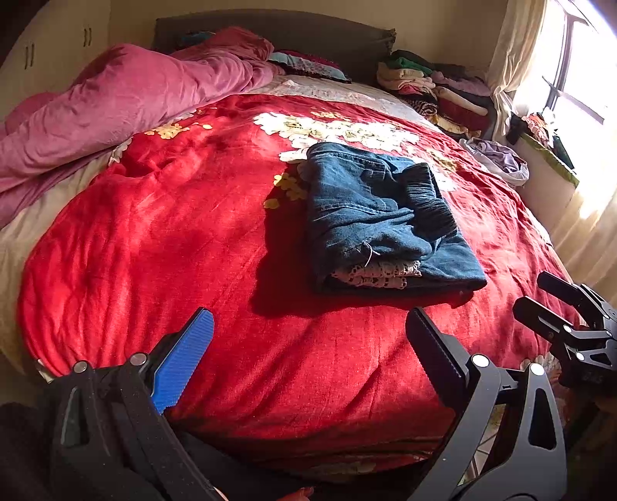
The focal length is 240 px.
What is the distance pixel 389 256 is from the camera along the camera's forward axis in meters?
0.170

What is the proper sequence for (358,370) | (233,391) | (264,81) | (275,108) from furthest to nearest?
(264,81) → (275,108) → (358,370) → (233,391)

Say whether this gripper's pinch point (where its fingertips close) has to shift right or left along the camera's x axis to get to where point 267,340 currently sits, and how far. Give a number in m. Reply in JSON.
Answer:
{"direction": "left", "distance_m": 0.028}

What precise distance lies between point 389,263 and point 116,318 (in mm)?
221

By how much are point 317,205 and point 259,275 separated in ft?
0.249

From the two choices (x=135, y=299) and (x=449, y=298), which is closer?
(x=135, y=299)

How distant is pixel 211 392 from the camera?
0.407 ft

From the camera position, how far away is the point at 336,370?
0.148m

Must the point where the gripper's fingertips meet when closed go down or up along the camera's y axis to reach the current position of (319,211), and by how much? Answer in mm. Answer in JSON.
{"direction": "up", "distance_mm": 63}

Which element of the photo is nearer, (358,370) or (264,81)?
(358,370)

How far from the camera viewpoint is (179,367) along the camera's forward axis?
0.073m

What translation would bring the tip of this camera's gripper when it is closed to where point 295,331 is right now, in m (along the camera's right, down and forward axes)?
(-0.009, 0.026, 0.030)

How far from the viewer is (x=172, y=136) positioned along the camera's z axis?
32.4 cm

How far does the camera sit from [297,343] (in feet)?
0.511

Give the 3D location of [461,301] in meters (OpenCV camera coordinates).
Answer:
(0.151, 0.056, 0.196)

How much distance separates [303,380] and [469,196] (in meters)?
0.415

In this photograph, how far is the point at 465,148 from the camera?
4.368ft

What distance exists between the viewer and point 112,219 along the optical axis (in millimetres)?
181

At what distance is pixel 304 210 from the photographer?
241mm

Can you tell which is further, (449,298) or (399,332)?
(449,298)

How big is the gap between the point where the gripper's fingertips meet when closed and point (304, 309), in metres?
0.044

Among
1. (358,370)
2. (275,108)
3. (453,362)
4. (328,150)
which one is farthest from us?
(275,108)

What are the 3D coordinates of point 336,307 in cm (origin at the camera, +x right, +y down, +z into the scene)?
(2.1, 4.7, 17.8)

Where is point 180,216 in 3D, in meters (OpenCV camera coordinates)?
(-0.125, -0.029, 0.208)

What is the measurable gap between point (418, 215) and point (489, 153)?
1.702 meters

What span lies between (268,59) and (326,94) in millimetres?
799

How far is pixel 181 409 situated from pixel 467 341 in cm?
23.9
